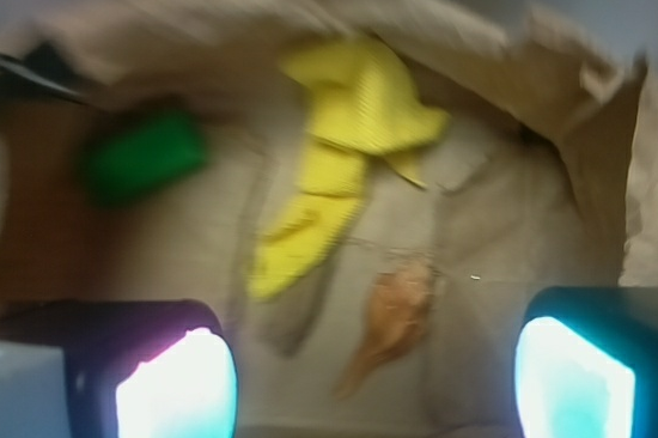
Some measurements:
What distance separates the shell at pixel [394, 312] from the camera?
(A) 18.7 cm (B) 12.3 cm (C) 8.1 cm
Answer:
A
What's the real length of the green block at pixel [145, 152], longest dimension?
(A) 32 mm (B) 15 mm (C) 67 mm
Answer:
C
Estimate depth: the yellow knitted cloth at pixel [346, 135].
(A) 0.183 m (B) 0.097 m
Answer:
A
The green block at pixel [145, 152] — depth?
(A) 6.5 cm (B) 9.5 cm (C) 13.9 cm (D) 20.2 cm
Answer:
D
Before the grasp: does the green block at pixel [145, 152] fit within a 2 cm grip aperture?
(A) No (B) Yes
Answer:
A
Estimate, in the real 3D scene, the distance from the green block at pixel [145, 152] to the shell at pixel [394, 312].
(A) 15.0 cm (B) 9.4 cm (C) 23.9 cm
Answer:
A
